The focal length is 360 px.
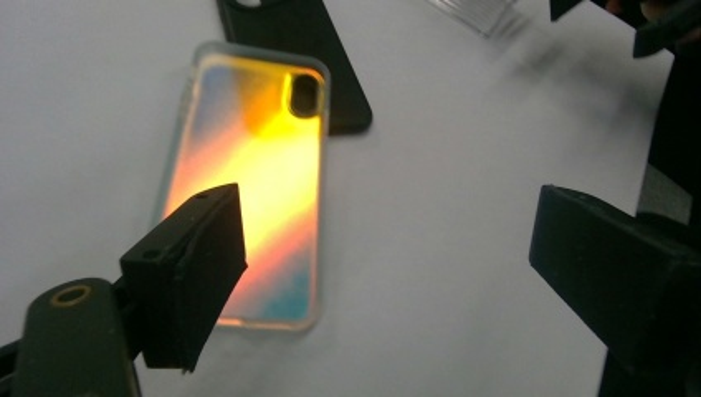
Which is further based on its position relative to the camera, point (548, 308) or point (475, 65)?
point (475, 65)

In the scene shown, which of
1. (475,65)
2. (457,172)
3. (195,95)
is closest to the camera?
(195,95)

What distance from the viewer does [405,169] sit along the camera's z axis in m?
0.220

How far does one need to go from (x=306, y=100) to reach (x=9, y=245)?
5.99 inches

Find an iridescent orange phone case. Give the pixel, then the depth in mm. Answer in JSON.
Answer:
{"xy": [255, 166], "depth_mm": 188}

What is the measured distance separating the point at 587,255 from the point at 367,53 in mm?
228

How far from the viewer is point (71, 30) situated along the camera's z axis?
0.203m

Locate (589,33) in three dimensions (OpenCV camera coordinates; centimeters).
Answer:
(26.6, -18.4, 39.7)

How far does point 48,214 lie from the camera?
151 millimetres

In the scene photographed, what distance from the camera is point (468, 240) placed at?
0.206 m

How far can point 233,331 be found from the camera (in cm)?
14.8

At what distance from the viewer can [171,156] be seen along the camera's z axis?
0.590 ft

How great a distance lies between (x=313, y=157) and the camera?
200mm

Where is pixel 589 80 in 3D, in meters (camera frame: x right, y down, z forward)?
(0.232, -0.115, 0.345)

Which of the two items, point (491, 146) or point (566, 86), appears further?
point (566, 86)

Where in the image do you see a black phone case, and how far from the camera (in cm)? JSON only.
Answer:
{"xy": [301, 50], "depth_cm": 23.4}

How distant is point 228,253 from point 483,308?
0.146 meters

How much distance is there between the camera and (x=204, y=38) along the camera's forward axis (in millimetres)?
229

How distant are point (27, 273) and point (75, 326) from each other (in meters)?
0.116
